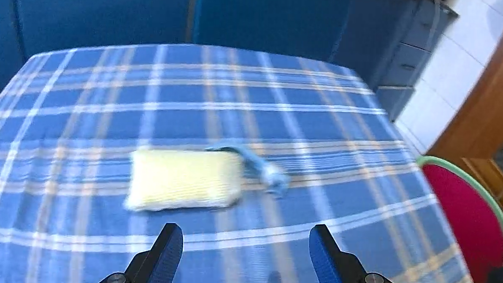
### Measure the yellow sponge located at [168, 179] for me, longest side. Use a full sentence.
In real life, the yellow sponge located at [168, 179] is about 8.4 centimeters long.

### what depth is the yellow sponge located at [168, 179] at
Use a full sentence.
Judging by eye, the yellow sponge located at [168, 179] is 18.4 centimeters from the camera.

